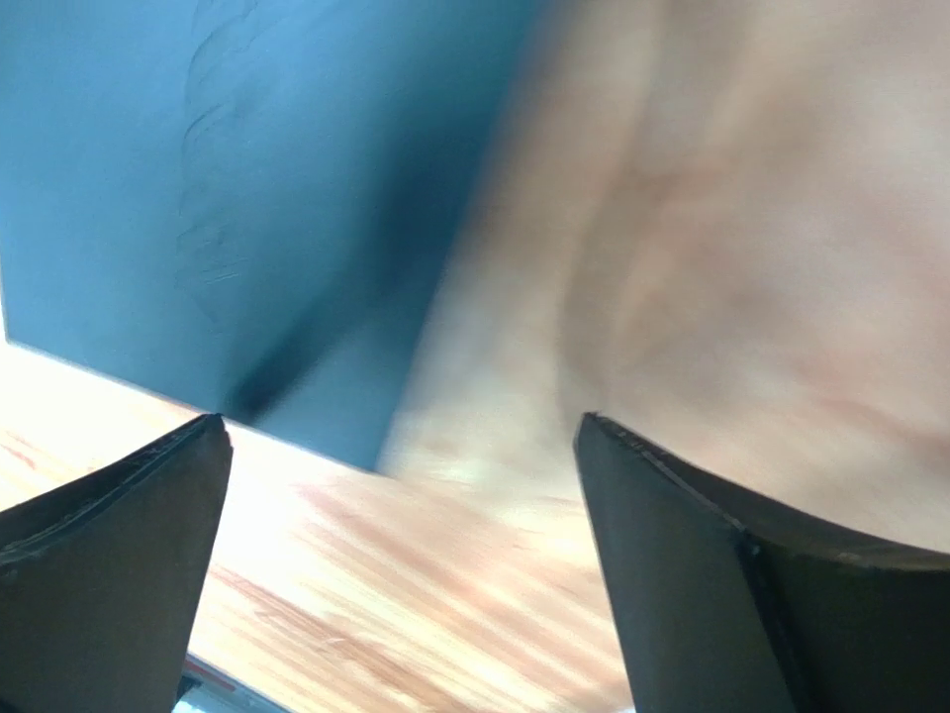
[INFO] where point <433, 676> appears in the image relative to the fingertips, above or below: Below.
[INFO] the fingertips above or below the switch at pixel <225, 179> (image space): Below.
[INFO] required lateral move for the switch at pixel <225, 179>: Left.
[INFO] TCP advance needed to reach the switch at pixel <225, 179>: 0.02 m.
